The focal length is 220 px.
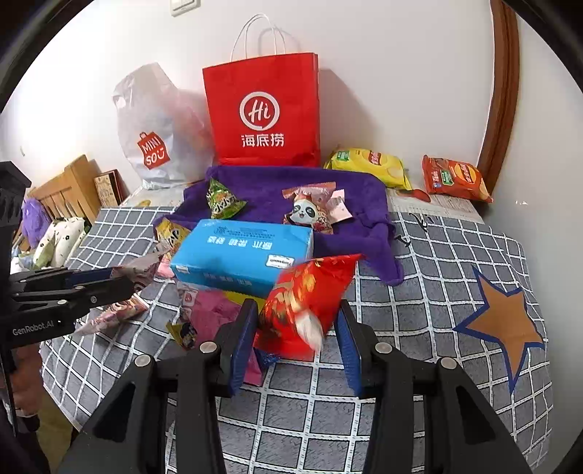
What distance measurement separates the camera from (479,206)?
1.574 feet

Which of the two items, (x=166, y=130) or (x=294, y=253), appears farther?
(x=166, y=130)

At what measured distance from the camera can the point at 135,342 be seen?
20.1 cm

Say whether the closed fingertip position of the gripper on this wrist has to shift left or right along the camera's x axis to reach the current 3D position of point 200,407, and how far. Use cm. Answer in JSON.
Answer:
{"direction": "left", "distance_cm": 2.8}

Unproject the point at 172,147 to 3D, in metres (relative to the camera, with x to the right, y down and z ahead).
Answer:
(-0.275, -0.224, 0.410)

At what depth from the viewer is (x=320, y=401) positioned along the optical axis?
0.166 meters

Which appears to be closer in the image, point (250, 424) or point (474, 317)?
point (250, 424)

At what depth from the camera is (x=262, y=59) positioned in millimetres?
299

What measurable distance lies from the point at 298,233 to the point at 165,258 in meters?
0.193

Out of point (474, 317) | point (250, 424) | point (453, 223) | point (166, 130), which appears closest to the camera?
point (250, 424)

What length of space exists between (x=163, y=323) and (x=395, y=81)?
0.629 m

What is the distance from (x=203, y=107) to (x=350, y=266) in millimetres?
573

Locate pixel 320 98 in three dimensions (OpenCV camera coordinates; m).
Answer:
(0.056, -0.347, 0.436)

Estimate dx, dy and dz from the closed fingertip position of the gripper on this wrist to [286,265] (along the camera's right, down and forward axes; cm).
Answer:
(-1.0, -2.0, 9.0)

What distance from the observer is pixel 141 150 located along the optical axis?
41.9 cm

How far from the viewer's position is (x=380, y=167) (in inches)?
17.07

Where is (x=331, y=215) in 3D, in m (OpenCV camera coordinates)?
(0.055, -0.050, 0.343)

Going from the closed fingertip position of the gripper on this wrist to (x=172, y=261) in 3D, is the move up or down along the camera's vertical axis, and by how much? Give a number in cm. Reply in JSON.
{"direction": "up", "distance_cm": 2.2}

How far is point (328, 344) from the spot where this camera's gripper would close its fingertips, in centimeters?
11.1

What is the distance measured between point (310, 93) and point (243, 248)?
310 millimetres

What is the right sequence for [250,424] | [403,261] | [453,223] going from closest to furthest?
[250,424]
[403,261]
[453,223]

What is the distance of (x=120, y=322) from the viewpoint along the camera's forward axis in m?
0.221

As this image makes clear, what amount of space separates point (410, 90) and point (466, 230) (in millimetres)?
341

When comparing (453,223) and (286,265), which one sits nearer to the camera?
(286,265)

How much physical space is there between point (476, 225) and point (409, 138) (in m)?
0.271

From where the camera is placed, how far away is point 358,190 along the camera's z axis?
0.399 m

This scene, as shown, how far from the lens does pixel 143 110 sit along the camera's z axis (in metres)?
0.328
